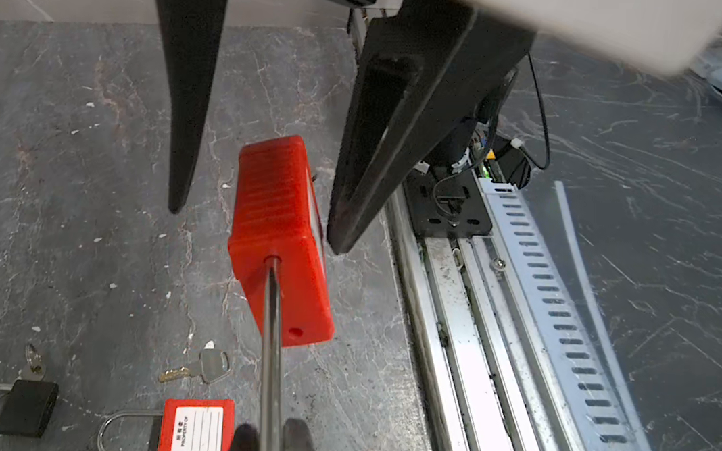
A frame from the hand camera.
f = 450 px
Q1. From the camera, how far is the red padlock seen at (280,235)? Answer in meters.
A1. 0.105 m.

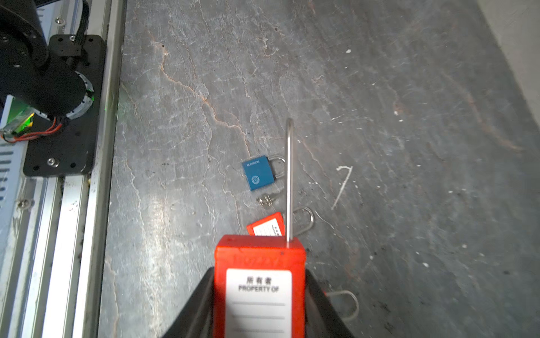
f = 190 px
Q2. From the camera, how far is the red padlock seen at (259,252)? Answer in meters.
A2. 0.078 m.

